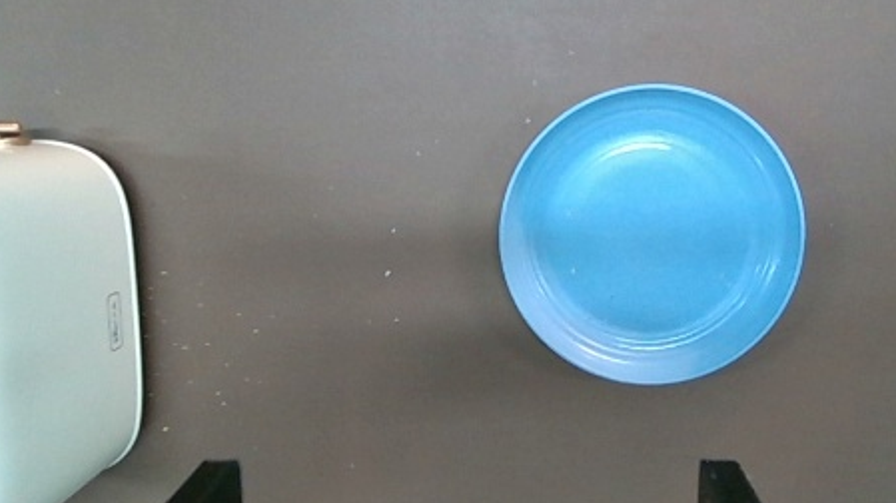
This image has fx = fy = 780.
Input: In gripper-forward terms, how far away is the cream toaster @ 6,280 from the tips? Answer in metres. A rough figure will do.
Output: Close to 0.24 m.
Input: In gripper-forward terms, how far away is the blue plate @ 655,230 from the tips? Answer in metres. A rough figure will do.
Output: Close to 0.36 m.
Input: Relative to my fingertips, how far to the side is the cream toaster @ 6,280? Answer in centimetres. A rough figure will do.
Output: My estimate is 26 cm left.
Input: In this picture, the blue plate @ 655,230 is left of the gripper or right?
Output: Right, judging by the image.
